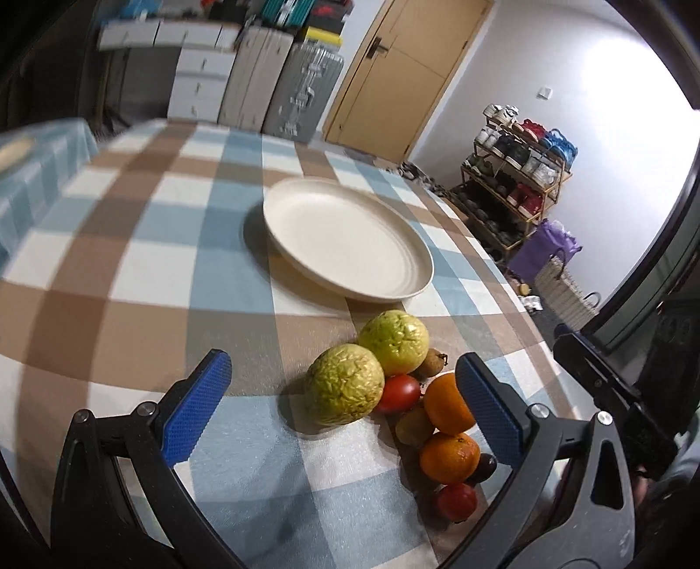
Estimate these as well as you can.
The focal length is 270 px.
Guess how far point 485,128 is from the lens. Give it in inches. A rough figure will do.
65 inches
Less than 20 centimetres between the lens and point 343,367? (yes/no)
yes
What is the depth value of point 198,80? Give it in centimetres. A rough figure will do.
126 centimetres
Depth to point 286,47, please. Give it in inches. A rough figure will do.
50 inches
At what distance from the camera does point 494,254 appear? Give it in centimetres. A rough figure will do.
173 centimetres
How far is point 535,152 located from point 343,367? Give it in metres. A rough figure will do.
2.05 metres
